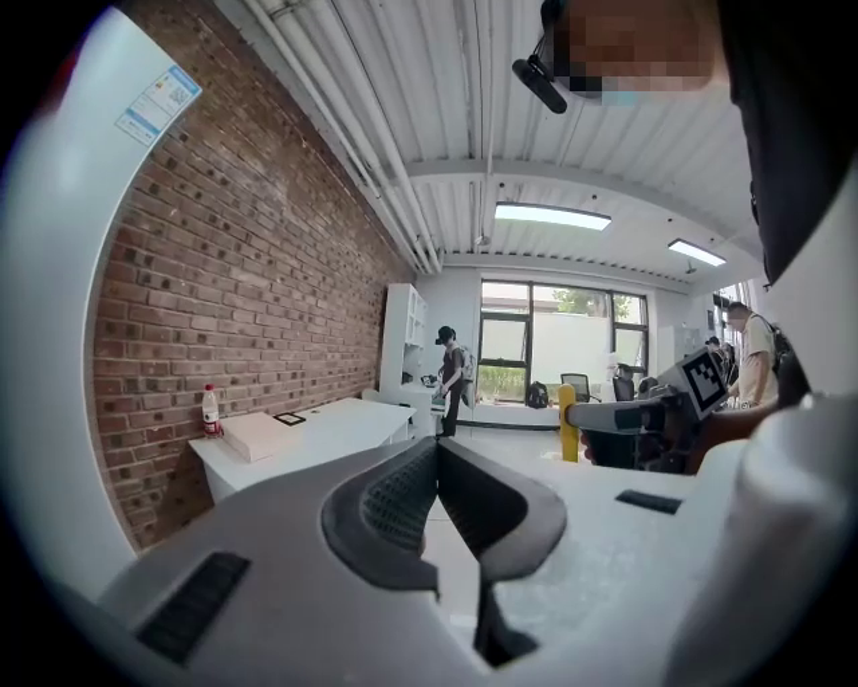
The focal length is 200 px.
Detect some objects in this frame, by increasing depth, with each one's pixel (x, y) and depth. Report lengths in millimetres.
1. yellow cylinder: [566, 393]; 207 mm
2. ceiling light: [504, 211]; 1701 mm
3. white bookshelf: [405, 337]; 2219 mm
4. black office chair: [579, 381]; 2996 mm
5. black backpack: [536, 395]; 3258 mm

